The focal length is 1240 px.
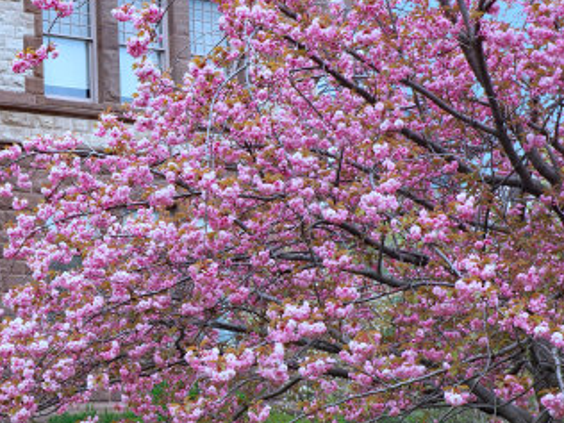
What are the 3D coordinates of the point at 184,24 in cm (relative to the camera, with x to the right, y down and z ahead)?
(-205, -394, 2632)

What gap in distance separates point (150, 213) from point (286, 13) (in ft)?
6.28

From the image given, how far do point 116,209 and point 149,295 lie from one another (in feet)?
4.93

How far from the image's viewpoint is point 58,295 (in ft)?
34.2

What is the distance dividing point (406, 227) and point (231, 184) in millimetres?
1273

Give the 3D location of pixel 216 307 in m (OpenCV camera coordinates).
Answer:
(-0.52, 0.76, 9.81)

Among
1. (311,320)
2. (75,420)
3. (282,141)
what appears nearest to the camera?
(311,320)

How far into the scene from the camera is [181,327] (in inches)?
391

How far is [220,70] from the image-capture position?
991cm

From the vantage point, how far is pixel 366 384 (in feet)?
27.9

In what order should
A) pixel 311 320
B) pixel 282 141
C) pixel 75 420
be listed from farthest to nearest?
pixel 75 420 > pixel 282 141 > pixel 311 320

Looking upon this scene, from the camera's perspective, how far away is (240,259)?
379 inches

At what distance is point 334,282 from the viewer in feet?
30.8

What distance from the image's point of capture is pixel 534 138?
31.1ft

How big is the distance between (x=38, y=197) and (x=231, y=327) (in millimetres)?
13583

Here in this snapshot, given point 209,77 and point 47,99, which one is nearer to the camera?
point 209,77

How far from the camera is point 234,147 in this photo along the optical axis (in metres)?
9.85

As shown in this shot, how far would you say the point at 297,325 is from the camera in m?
8.37

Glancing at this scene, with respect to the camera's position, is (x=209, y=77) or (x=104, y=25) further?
(x=104, y=25)

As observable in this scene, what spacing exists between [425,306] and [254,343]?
1.25m

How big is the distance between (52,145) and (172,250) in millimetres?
2489

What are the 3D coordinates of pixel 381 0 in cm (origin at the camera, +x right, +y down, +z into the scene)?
(82, -176, 1059)

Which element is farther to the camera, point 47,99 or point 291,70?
point 47,99
